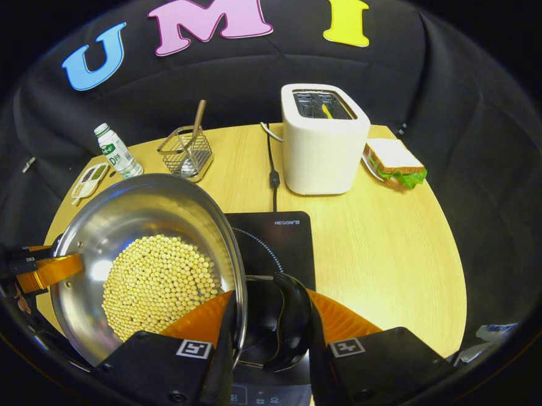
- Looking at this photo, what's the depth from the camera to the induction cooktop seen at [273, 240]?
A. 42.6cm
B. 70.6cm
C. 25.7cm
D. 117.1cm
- C
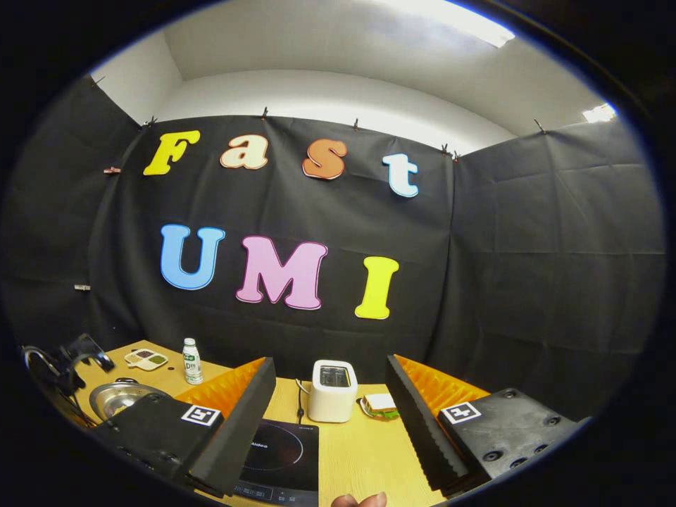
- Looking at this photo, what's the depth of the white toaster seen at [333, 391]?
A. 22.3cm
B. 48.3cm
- B
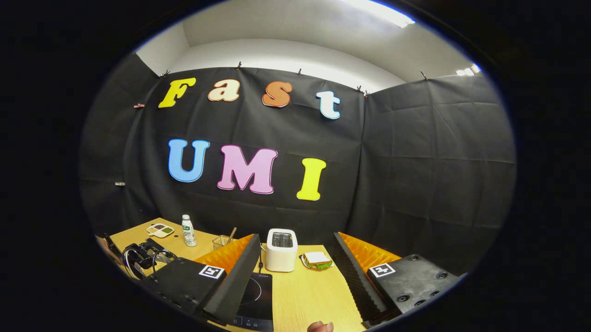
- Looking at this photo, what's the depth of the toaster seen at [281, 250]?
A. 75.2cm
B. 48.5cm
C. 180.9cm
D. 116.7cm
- B
